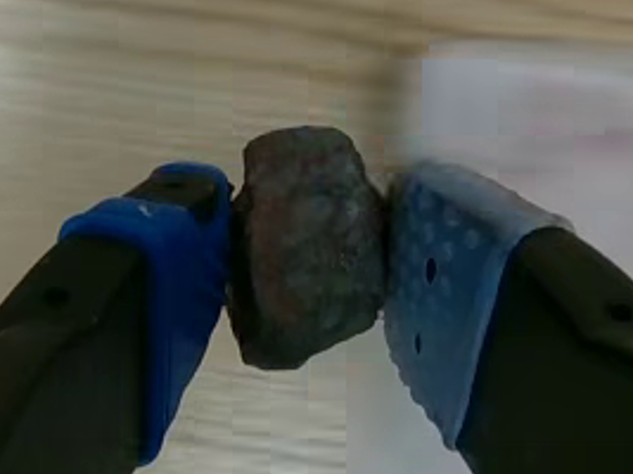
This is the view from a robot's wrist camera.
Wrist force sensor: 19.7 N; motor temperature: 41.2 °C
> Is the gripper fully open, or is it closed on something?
Closed on an object
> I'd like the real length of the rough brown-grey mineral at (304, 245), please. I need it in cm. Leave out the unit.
3.3
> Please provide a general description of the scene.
Two dark gripper fingers with blue pads hold a rough, dark brown-grey piece that resembles a rock. Beneath them is a pale surface with a wood-like grain, and a blurred whitish area is visible on the right.
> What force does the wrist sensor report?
19.7 N
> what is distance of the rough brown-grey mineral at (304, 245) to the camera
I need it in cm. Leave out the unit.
12.6
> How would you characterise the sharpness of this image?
Somewhat blurry and soft
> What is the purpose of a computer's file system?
A file system organises how data is stored on and retrieved from a storage device.
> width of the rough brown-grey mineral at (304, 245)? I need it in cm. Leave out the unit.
2.1
